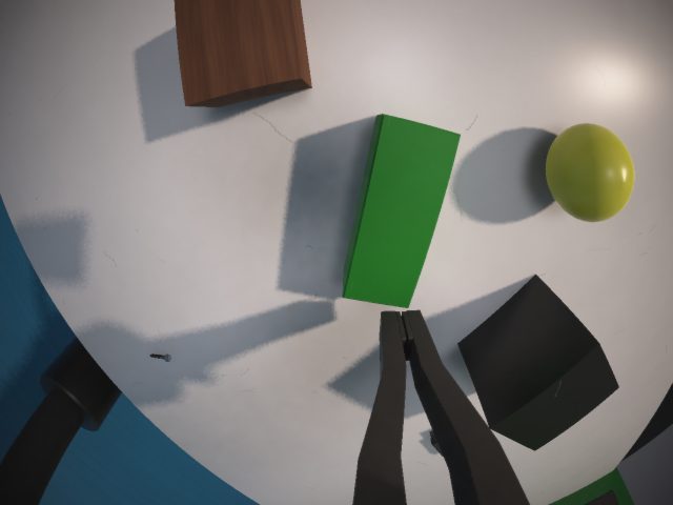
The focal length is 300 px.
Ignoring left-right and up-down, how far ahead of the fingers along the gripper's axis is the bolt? Roughly 2.4 cm ahead of the tips.
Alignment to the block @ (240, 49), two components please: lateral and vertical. Adjust 5.7 cm to the left and 10.2 cm up.
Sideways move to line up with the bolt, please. 14.5 cm to the left, approximately.
